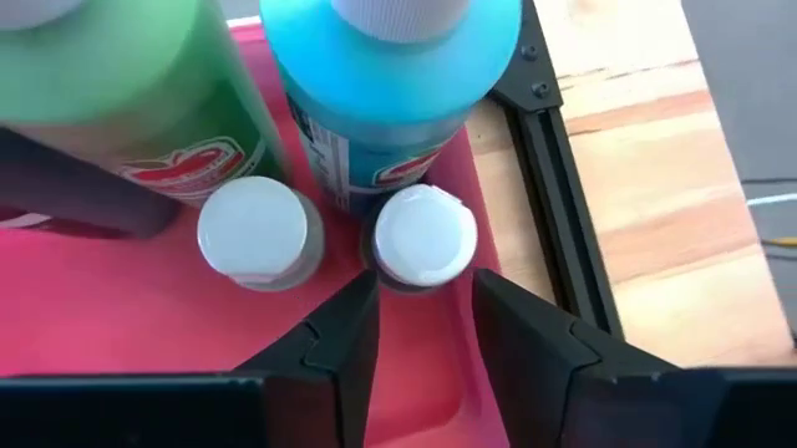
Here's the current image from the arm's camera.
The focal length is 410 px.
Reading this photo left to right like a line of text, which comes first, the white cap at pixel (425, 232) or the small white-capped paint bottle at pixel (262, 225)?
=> the small white-capped paint bottle
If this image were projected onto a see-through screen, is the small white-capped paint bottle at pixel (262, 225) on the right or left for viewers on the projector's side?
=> left
